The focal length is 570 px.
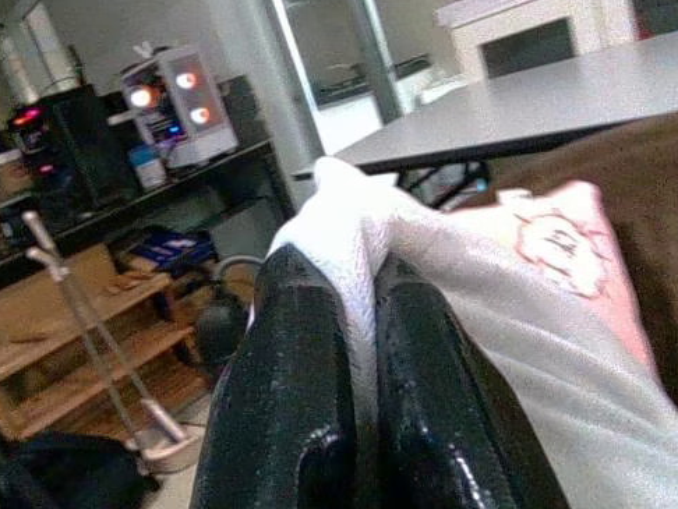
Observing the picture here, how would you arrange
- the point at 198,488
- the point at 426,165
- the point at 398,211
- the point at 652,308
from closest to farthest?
the point at 198,488 < the point at 398,211 < the point at 652,308 < the point at 426,165

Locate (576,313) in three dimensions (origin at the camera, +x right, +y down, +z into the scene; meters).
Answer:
(0.056, 0.014, 0.139)

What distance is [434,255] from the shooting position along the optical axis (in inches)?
4.41

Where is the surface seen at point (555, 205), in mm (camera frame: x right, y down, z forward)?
(205, -47, 550)

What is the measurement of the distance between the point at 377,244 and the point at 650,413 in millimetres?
75

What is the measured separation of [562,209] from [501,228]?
0.207 feet

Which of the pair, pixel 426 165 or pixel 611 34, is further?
pixel 611 34

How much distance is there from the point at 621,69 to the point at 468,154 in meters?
0.339

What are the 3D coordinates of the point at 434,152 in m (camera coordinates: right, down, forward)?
(0.151, -0.163, 0.904)

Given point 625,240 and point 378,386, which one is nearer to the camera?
point 378,386

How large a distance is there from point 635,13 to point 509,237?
94.0 centimetres

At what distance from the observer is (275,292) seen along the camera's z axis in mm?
76

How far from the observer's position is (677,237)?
0.572 m

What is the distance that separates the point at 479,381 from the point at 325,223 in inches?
1.41

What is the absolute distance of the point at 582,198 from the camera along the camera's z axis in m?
0.558

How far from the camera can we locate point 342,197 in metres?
0.099

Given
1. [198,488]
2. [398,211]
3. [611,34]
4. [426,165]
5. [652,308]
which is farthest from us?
[611,34]

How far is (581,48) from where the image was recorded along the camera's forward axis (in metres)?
1.275

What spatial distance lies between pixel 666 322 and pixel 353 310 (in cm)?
59.1

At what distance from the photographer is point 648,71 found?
0.882 meters

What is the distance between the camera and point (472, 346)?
0.072m

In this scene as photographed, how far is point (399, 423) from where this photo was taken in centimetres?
6.5

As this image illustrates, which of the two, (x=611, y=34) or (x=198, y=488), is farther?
(x=611, y=34)
